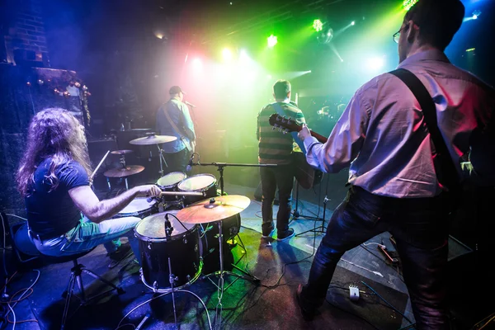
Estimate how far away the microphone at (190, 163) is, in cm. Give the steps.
Edges: (192, 153), (188, 171)
Physical span across the line of sight: about 23.9 cm
Apparent span = sqrt((192 - 188)^2 + (171 - 153)^2) = 18 px
Focal length: about 220 px
Depth = focal length * physical span / apparent span = 220 * 23.9 / 18 = 292.1 cm
